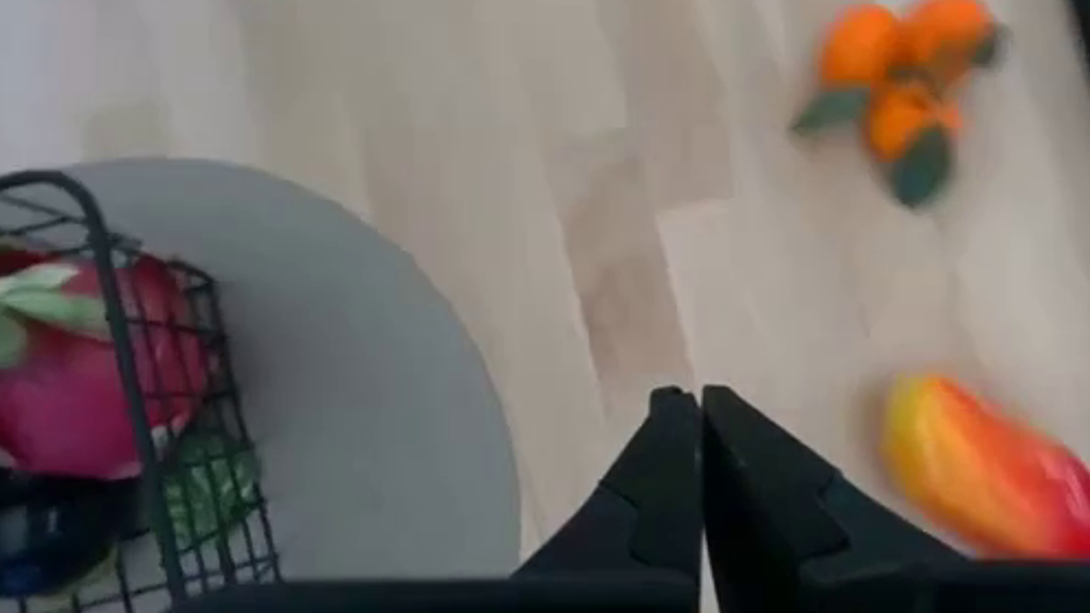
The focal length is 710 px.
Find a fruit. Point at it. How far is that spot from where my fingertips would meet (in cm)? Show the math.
Where the fingertips would meet: pixel (688, 428), depth ≈ 10.9 cm
Fruit: pixel (998, 480), depth ≈ 31.3 cm
Ahead = object depth - fingertip depth = 31.3 - 10.9 = 20.4 cm
Right of the fingertips ≈ 15.9 cm
Down from the fingertips ≈ 5.8 cm
Distance = √(ahead² + right² + down²) = √(20.4² + 15.9² + 5.8²) = 26.5 cm
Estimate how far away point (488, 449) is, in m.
0.357
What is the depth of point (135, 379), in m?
0.236
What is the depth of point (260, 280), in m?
0.362
